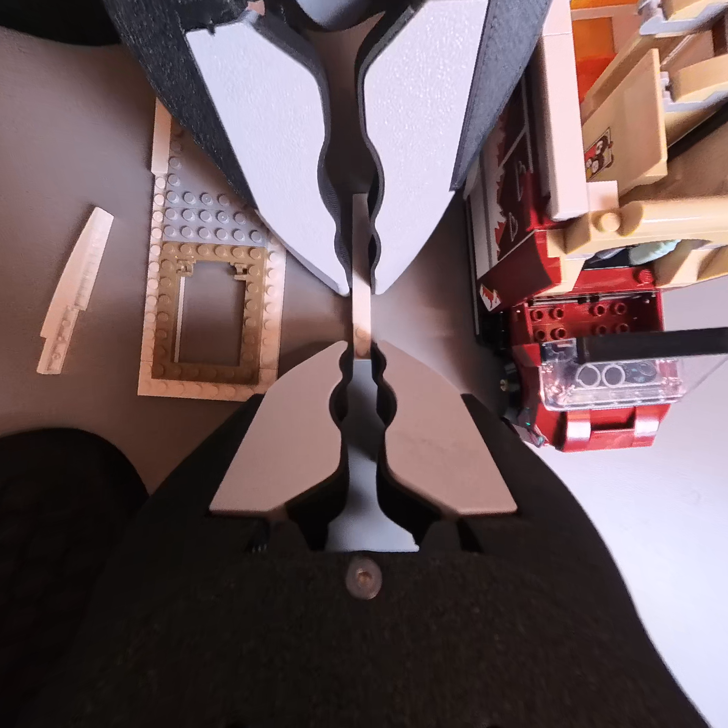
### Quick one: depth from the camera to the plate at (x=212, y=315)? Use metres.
0.147

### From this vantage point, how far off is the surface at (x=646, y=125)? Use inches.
3.4

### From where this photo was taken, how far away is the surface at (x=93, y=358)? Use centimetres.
14.7

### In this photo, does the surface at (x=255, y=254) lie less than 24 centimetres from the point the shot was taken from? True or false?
true

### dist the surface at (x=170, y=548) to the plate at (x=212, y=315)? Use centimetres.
11.4

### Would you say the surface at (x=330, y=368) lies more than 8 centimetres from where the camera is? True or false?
true

